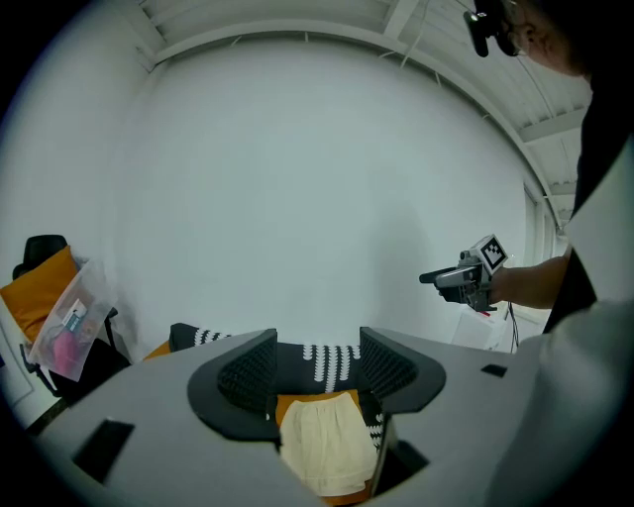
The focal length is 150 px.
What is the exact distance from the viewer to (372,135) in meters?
0.664

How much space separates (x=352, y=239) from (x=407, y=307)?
20.38 inches

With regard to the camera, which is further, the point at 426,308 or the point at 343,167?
the point at 426,308

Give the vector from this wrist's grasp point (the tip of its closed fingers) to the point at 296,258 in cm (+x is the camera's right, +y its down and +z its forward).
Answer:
(-10.4, -3.7, 58.5)

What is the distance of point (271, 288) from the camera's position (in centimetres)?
70.0

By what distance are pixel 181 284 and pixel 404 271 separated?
1.234m

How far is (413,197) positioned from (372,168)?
0.273 meters

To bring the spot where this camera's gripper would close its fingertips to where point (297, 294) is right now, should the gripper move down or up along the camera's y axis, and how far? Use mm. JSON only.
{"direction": "down", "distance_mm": 137}

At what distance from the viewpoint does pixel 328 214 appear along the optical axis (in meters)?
0.687

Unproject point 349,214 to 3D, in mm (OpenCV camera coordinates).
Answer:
(153, -197, 693)

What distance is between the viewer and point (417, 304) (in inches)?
30.01

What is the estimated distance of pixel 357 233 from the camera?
0.703 metres

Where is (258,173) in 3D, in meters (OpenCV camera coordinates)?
(-0.286, -0.397, 0.646)

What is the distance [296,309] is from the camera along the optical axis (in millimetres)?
717

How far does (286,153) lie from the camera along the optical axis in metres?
0.648

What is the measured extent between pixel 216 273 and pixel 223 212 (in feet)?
1.017

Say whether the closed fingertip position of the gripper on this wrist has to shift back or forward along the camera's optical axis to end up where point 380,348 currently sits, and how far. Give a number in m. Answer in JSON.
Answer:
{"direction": "back", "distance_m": 0.042}

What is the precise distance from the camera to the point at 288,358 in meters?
0.668

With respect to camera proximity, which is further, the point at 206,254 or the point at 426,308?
the point at 426,308

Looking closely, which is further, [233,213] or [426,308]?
[426,308]

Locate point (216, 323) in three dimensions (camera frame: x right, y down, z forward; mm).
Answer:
(-558, 376, 698)

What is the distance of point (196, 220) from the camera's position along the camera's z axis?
642 millimetres

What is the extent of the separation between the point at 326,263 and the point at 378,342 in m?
0.636

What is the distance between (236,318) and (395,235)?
939 mm

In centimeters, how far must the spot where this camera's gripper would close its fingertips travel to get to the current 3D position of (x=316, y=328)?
70.3
